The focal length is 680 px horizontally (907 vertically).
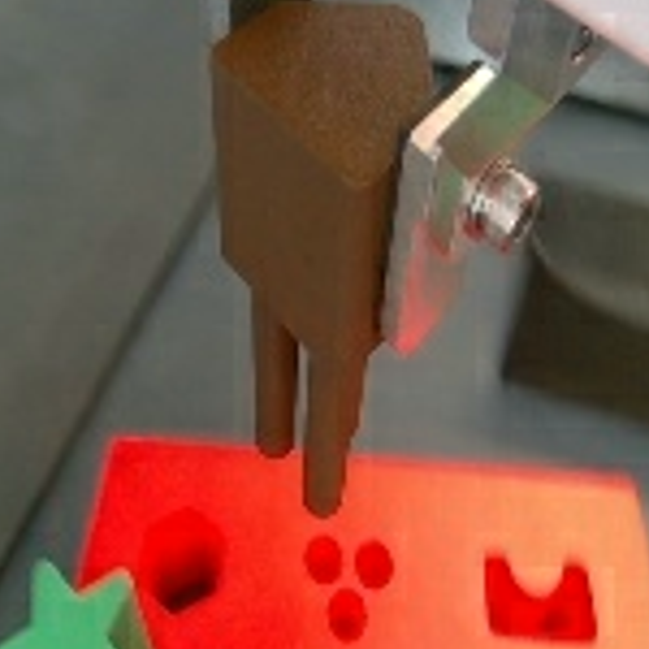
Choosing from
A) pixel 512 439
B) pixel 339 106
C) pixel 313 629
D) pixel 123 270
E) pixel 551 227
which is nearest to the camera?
pixel 339 106

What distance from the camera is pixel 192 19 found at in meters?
0.478

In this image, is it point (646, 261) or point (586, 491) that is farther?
point (646, 261)

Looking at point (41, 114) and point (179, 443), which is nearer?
point (179, 443)

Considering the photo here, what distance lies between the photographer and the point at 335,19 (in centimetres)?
13.2

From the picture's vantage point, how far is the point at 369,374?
39.0 centimetres

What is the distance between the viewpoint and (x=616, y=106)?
1.719ft

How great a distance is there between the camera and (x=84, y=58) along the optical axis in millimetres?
403

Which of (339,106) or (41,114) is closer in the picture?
(339,106)

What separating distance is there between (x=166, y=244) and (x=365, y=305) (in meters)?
0.321

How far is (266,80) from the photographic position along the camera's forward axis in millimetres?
121

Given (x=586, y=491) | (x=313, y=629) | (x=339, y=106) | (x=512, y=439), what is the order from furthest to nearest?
(x=512, y=439), (x=586, y=491), (x=313, y=629), (x=339, y=106)

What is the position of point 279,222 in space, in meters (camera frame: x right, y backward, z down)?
(-0.008, -0.126, -0.014)

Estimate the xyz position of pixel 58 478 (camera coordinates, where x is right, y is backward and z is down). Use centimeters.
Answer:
(-13.9, -34.5, 6.0)

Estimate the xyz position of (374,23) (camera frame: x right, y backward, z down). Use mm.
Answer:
(9, -133, -43)

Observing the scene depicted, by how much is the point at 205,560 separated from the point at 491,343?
7.82 inches

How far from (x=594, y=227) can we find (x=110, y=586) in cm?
35.8

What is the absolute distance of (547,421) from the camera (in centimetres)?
37.6

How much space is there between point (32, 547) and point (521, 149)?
0.384 meters

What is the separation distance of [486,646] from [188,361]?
20.9cm

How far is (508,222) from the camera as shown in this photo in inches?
4.12

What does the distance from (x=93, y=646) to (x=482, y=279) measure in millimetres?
332

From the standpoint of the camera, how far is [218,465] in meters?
0.294
